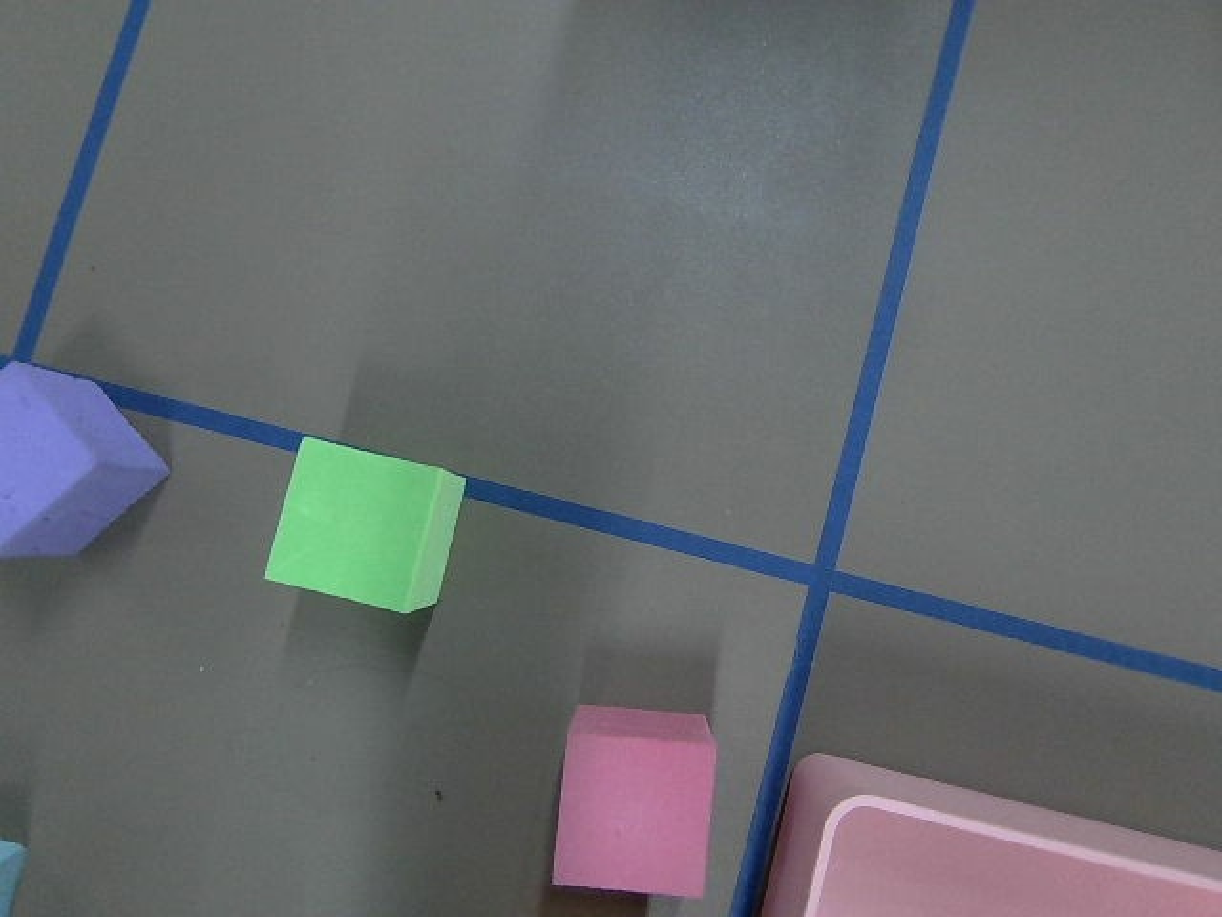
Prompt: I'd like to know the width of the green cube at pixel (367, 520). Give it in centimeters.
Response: 7.3

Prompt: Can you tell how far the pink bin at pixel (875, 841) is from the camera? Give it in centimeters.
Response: 40.1

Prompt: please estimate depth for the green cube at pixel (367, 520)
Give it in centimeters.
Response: 36.0

